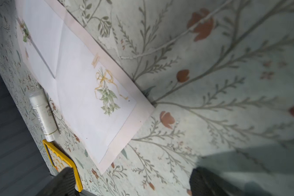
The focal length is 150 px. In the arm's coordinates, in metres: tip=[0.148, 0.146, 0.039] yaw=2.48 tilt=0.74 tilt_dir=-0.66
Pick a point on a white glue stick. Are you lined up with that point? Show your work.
White glue stick: at (44, 114)
Spot straight below the gripper: (158, 146)
Offset right in the image ≈ -0.236 m
Offset up in the image ≈ -0.072 m (as if seen from straight overhead; perspective puts the point's pixel above the landing spot)
Image right, in the arm's axes = (cos(yaw), sin(yaw)) = (cos(2.48), sin(2.48)) = (-0.789, 0.614)
Image up, in the arm's axes = (-sin(yaw), cos(yaw)) = (-0.614, -0.789)
Move = offset right * image right + offset up * image up = -0.236 * (-0.789, 0.614) + (-0.072) * (-0.614, -0.789) = (0.230, -0.088) m
New position = tip + move = (0.148, 0.146) + (0.230, -0.088) = (0.378, 0.058) m
Distance to move = sqrt(0.230^2 + (-0.088)^2) = 0.246 m
Lined up (within 0.02 m)? 0.246 >= 0.02, so no
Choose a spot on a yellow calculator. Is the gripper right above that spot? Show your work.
Yellow calculator: at (60, 159)
Spot straight below the gripper: (158, 146)
Offset right in the image ≈ -0.228 m
Offset up in the image ≈ -0.183 m
Image right, in the arm's axes = (cos(yaw), sin(yaw)) = (cos(2.48), sin(2.48)) = (-0.789, 0.614)
Image up, in the arm's axes = (-sin(yaw), cos(yaw)) = (-0.614, -0.789)
Move = offset right * image right + offset up * image up = -0.228 * (-0.789, 0.614) + (-0.183) * (-0.614, -0.789) = (0.292, 0.004) m
New position = tip + move = (0.148, 0.146) + (0.292, 0.004) = (0.440, 0.150) m
Distance to move = sqrt(0.292^2 + 0.004^2) = 0.292 m
Lined up (within 0.02 m)? 0.292 >= 0.02, so no
